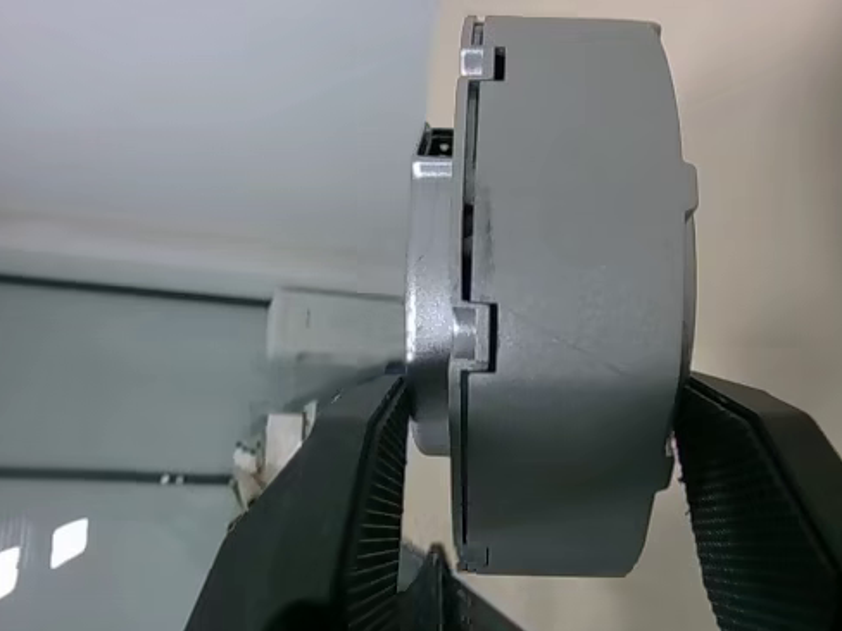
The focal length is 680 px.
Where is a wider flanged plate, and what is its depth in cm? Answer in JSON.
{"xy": [549, 281], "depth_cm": 8.6}
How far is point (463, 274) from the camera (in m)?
0.088
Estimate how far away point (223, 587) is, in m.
0.062
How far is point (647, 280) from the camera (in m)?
0.086
